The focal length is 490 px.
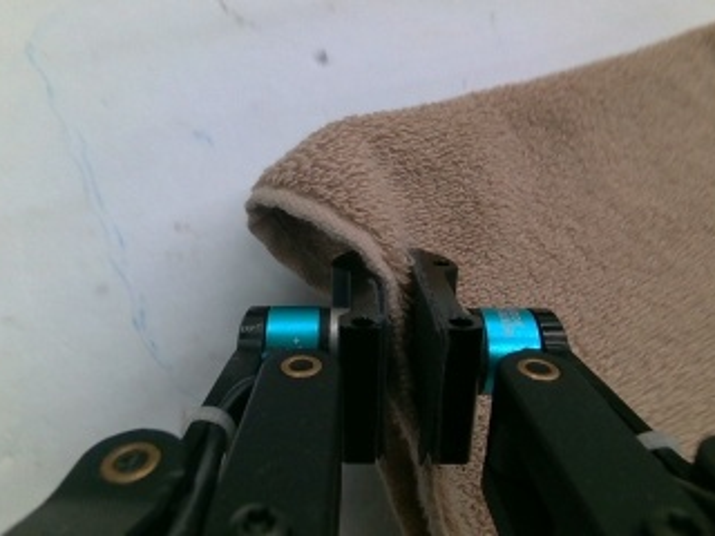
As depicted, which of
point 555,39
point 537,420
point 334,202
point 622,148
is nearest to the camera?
point 537,420

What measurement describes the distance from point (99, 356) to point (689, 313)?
149 mm

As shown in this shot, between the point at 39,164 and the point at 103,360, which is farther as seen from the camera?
the point at 39,164

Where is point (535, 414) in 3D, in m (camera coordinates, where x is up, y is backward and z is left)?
(-0.019, -0.062, -0.022)

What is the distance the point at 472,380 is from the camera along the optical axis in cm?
7.8

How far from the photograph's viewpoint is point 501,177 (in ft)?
0.45

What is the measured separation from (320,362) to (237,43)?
5.90 inches

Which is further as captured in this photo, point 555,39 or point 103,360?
point 555,39

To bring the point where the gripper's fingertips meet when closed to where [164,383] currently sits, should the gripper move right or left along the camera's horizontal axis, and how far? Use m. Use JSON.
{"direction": "left", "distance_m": 0.051}

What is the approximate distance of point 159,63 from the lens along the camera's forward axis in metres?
0.17

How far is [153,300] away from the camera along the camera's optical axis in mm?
121

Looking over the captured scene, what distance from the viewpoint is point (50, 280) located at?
11.9cm

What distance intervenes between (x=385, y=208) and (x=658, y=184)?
0.12m

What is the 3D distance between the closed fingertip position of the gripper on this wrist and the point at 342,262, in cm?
2.3

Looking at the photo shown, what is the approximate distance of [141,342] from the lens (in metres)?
0.12

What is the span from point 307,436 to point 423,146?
0.09m

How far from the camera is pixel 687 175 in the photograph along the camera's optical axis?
0.560 feet

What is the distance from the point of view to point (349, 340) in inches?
3.06

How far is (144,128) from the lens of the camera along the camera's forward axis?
150 mm

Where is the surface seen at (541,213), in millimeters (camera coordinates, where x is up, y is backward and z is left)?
(16, -140, -52)

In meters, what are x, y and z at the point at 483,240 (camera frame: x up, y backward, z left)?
(0.007, -0.125, -0.032)

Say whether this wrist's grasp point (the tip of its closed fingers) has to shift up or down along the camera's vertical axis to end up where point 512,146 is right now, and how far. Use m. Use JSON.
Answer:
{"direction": "up", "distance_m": 0.044}

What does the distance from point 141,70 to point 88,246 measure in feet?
0.24

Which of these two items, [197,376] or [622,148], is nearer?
[197,376]

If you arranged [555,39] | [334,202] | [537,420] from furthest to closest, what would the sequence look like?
[555,39] → [334,202] → [537,420]

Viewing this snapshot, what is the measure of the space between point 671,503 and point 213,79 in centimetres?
16.8

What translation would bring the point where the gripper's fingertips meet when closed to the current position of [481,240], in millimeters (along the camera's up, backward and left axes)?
(15, -11, -25)
